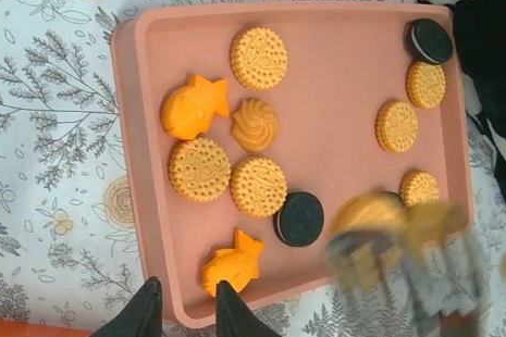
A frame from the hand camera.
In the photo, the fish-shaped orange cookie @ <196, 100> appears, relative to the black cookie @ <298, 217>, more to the left.
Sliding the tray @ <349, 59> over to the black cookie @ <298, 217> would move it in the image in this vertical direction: down.
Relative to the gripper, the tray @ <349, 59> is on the right.
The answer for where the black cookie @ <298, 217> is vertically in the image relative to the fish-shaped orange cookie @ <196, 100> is down.
